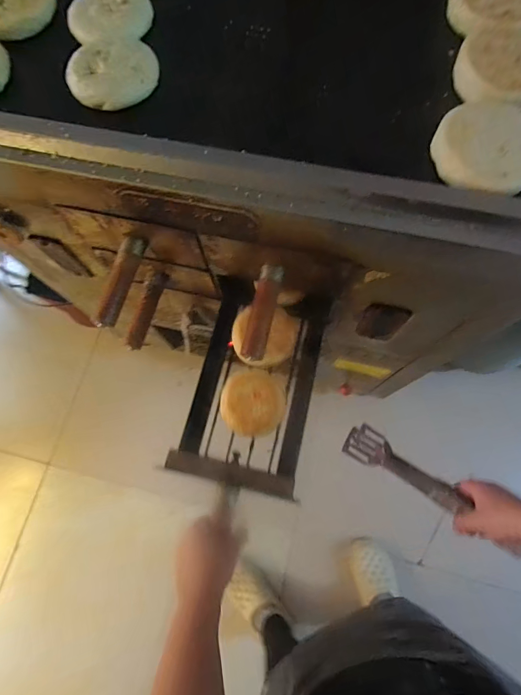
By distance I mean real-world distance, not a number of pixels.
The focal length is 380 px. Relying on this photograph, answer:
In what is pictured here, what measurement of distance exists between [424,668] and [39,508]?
114.0 centimetres

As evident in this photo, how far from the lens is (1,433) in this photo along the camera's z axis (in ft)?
5.077

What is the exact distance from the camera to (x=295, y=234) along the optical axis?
42.8 cm

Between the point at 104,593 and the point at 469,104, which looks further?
the point at 104,593

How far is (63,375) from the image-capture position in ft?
4.265

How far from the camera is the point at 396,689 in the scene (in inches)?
20.57

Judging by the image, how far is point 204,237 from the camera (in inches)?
19.45

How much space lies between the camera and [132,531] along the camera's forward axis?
4.179ft

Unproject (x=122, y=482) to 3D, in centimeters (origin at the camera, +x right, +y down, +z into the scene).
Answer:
(-46.4, 45.2, 129.9)

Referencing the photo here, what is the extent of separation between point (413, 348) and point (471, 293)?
0.214 metres

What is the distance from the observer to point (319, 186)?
15.21 inches

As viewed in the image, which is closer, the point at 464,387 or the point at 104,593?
the point at 104,593

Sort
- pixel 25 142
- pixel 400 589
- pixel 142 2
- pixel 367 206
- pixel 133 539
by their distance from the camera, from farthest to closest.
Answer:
pixel 133 539, pixel 400 589, pixel 142 2, pixel 25 142, pixel 367 206

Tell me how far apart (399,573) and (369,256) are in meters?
1.090

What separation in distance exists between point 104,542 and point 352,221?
1.285 m

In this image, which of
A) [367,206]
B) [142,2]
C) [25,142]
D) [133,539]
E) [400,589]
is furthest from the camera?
[133,539]

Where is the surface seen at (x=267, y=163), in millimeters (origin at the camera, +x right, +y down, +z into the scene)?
(8, -190, 390)

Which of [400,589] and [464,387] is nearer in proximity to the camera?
[400,589]

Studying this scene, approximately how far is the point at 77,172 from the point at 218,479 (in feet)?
1.351

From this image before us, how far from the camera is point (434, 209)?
14.84 inches

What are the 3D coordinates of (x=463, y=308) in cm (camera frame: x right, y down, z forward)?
(27.5, -5.3, 51.4)

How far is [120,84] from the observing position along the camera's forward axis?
43.8 cm

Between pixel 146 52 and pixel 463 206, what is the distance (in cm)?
41.5
